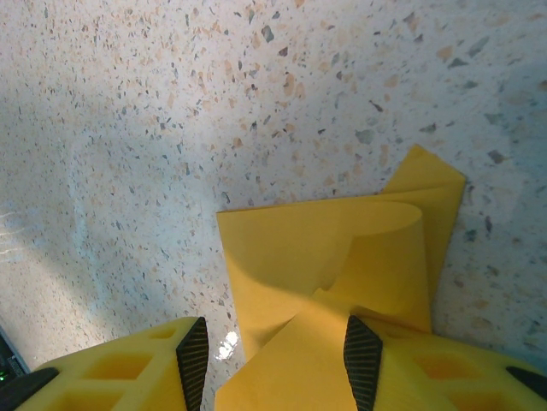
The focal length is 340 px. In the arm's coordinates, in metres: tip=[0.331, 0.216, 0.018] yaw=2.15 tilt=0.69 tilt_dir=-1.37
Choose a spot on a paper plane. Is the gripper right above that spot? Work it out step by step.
Paper plane: at (342, 249)
Spot straight below the gripper: (300, 317)
Error right in the image ≈ 0.013 m
Error up in the image ≈ 0.024 m
Image right, in the arm's axes = (cos(yaw), sin(yaw)) = (cos(2.15), sin(2.15)) = (-0.547, 0.837)
Image up, in the arm's axes = (-sin(yaw), cos(yaw)) = (-0.837, -0.547)
Move = error right × image right + error up × image up = 0.013 × (-0.547, 0.837) + 0.024 × (-0.837, -0.547) = (-0.027, -0.002) m
New position = tip + move = (0.331, 0.216) + (-0.027, -0.002) = (0.304, 0.214) m
Distance to move = √((-0.027)² + (-0.002)²) = 0.027 m
Lined up (within 0.02 m)? 0.027 ≥ 0.02, so no
